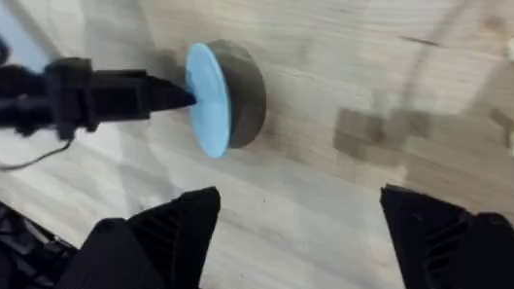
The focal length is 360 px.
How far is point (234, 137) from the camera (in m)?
0.394
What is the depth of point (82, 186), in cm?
57.5
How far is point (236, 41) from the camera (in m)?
0.355
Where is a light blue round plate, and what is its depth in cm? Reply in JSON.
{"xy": [210, 112], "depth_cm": 36.7}
